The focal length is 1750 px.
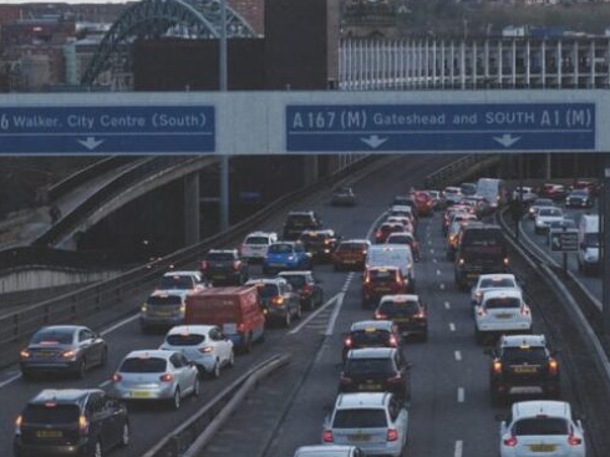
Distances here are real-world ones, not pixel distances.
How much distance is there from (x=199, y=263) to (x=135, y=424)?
35613mm

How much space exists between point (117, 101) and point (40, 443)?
18.3m

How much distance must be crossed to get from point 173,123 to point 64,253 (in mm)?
29849

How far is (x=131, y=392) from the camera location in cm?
3786

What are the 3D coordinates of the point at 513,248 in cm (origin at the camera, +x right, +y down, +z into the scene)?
(919, 88, 7729)

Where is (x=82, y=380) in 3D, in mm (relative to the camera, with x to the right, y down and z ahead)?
(-5432, 3713, 42638)

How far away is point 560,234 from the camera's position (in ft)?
241

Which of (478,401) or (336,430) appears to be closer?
(336,430)

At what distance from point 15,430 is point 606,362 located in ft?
48.1

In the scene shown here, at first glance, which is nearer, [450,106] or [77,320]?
[450,106]

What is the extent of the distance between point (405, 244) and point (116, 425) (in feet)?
131

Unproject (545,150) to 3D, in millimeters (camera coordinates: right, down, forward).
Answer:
(6391, -2082, 46511)

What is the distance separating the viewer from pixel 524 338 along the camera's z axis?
3913cm

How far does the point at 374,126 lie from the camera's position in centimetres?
4678

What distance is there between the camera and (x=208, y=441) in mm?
32810

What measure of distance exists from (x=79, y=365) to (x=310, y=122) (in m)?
9.50

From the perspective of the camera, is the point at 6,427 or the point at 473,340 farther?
the point at 473,340

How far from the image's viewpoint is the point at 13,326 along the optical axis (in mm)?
49665

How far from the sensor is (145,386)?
37.8 meters

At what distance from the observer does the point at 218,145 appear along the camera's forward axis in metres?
47.2

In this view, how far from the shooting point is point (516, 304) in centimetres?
4928

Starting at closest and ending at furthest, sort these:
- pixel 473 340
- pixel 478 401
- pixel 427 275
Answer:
1. pixel 478 401
2. pixel 473 340
3. pixel 427 275

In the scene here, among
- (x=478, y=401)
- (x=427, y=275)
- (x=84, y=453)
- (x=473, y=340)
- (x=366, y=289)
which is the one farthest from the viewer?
(x=427, y=275)
